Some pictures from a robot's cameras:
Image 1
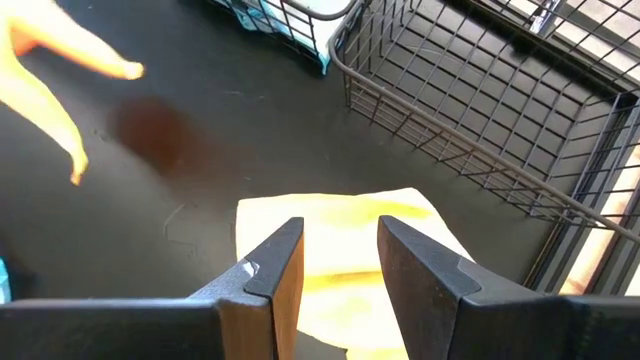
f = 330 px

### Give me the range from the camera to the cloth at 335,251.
31.5 centimeters.

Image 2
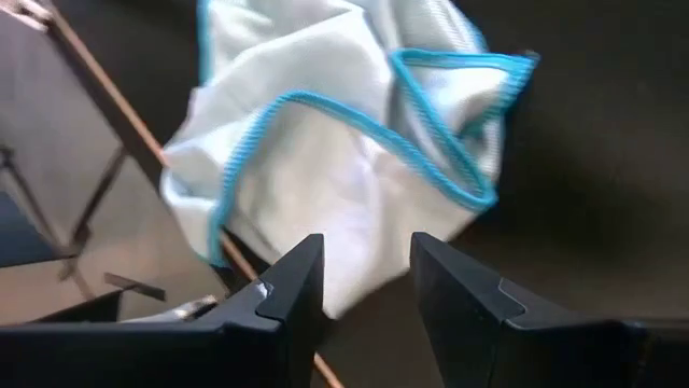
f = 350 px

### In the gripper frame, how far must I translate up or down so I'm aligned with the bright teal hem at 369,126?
Up by 2.9 centimeters.

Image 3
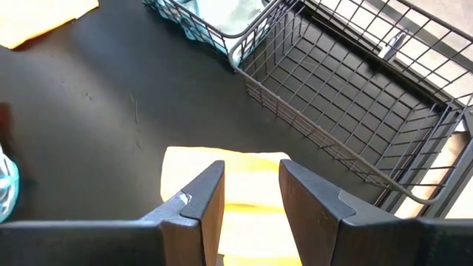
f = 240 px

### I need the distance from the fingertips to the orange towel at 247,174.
25.2 centimeters.

